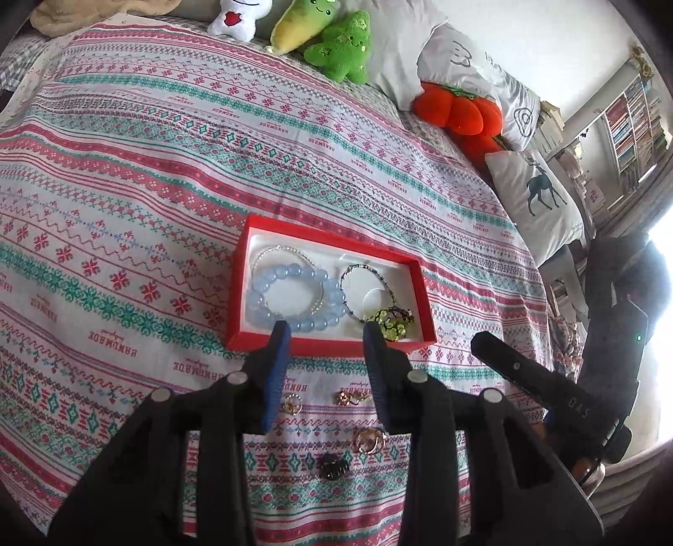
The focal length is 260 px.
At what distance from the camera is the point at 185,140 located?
0.709ft

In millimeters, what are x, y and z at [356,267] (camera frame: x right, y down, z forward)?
(27, 3, 232)

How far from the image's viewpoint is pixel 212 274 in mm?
201

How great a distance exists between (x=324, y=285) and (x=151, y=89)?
1.159 feet

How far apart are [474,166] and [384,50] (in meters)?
0.46

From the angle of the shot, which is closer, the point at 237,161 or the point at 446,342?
the point at 237,161

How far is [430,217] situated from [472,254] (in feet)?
0.38

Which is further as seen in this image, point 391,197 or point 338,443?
point 391,197

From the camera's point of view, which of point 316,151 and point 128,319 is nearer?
point 128,319

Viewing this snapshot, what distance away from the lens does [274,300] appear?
18.0cm

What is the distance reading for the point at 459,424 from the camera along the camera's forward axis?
0.07 m

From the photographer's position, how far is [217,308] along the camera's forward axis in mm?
192

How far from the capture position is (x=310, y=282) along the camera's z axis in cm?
20.2

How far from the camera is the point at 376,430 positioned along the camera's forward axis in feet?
0.67

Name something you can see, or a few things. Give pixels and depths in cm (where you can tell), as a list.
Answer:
- blue bead bracelet (295, 298)
- green-stone gold ring (369, 440)
- small gold ring (291, 405)
- red box (326, 346): 17.7 cm
- orange plush (462, 111): 59.0 cm
- thin dark bracelet (366, 289)

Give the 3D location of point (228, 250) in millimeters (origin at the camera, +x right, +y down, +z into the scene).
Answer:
(-86, -13, 219)

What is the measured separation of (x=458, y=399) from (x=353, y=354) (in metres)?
0.14

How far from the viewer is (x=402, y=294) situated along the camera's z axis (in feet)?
0.81
